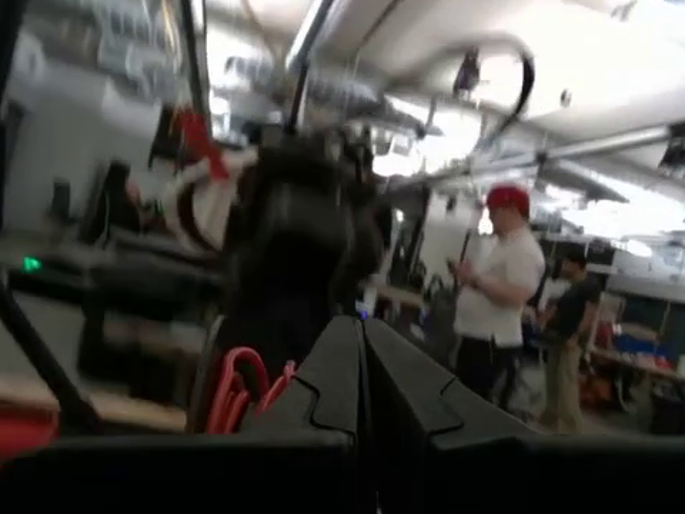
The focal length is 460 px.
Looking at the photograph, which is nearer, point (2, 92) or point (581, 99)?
point (2, 92)

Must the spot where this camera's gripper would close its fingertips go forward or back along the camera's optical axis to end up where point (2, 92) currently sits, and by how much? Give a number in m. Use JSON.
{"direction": "forward", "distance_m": 0.425}

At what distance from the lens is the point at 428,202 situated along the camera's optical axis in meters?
5.49

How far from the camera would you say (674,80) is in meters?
3.53

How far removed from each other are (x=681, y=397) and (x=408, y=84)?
401.6 cm

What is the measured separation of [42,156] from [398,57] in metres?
3.97

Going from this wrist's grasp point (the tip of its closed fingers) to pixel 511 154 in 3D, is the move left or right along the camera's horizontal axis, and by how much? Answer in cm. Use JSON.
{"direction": "right", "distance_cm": 171.2}

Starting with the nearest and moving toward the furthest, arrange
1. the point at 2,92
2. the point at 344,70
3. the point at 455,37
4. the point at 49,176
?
the point at 2,92 → the point at 455,37 → the point at 344,70 → the point at 49,176

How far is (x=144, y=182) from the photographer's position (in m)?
5.06

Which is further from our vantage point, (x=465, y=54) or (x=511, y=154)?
(x=511, y=154)

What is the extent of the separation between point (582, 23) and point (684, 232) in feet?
9.42

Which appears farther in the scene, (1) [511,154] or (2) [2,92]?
(1) [511,154]

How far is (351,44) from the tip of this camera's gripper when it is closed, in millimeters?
4524

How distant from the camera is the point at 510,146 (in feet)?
15.93

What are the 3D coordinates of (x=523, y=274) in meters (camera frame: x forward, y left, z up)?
(2.424, -0.918, -0.092)

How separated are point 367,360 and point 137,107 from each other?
566.2 cm

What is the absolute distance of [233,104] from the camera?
4908mm

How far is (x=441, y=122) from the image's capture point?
4795mm

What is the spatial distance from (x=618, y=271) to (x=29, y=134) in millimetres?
6773

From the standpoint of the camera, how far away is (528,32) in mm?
3481

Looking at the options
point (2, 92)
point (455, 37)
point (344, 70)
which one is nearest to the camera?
point (2, 92)

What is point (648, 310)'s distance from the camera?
511.1 cm

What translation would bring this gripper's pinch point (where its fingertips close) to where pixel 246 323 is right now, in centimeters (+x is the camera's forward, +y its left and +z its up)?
(11.6, 5.1, -1.4)

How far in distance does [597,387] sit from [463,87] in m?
3.50

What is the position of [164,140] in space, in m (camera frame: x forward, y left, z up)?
(5.054, 1.988, 1.298)

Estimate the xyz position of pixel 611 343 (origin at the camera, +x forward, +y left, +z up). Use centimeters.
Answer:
(521.2, -292.8, -94.5)

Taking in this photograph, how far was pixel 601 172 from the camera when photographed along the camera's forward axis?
15.878 feet
